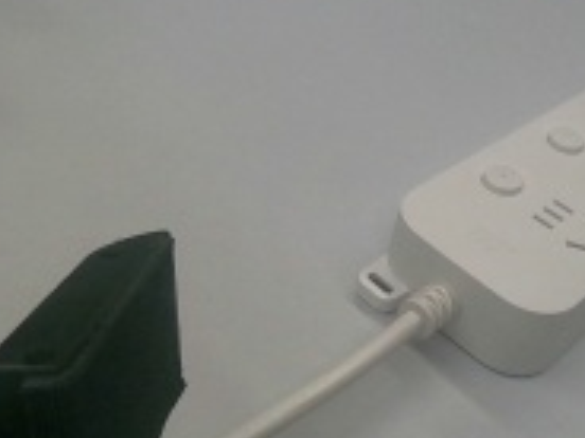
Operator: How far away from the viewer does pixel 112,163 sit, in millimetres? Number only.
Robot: 279
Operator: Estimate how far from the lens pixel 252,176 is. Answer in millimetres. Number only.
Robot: 281
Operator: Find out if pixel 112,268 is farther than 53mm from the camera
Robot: yes
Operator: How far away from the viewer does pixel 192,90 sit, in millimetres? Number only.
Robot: 325
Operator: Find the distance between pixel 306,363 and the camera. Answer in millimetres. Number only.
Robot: 214
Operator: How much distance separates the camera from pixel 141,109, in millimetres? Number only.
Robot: 310
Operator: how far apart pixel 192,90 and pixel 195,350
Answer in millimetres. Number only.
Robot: 150
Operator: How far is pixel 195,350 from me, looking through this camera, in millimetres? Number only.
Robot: 215
